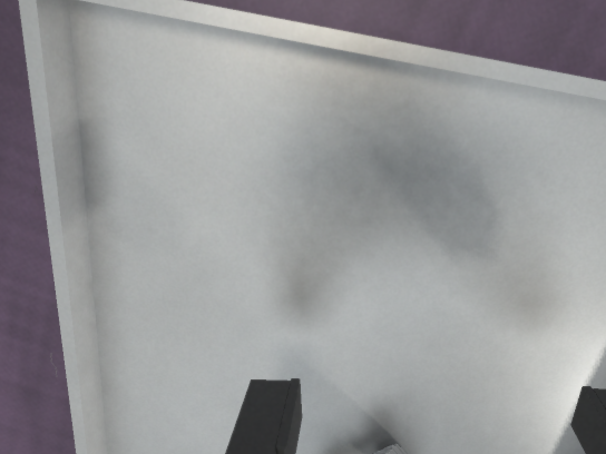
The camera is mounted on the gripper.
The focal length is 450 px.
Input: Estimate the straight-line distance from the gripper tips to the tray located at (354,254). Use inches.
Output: 1.7
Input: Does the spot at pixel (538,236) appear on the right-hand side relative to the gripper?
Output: yes
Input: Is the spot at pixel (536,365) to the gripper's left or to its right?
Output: right
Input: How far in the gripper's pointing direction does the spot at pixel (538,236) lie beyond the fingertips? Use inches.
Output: 0.9
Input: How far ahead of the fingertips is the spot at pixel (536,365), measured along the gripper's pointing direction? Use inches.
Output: 0.9
